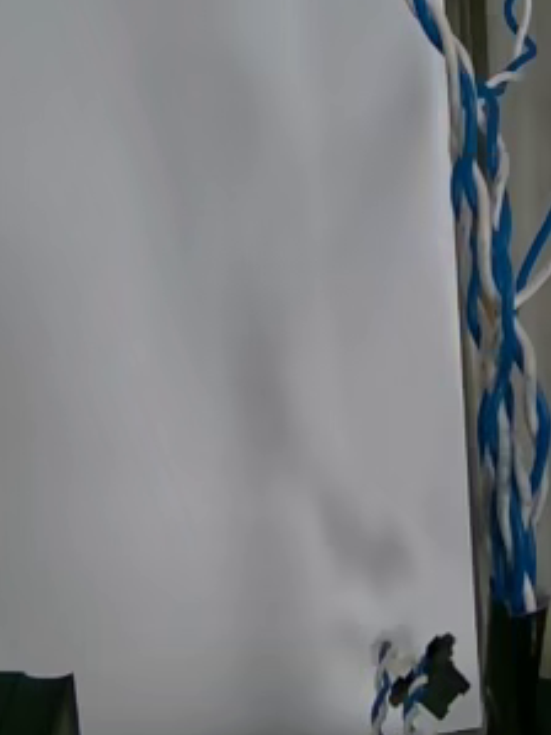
Taking the spot at 215,178 as the closer one, how much farther is the spot at 15,647 (cm)?
=> 3.0
From where this photo was taken, how far away is the spot at 340,180 (cm)?
=> 15.6
Give the depth of the spot at 252,165 relative to the camera. Report lengths in cm.
=> 15.2
I'd like to know the distance between the spot at 215,153 and the spot at 340,180. Report lengths in cm.
=> 2.1
How far off is the spot at 215,153 from whoever took this picture (cm)?
=> 15.0
Tell me the distance between the camera and the spot at 50,87. Report lengths in cm.
=> 14.1
Estimate the distance from the camera to the spot at 394,222. Report lengths in cm.
=> 16.1
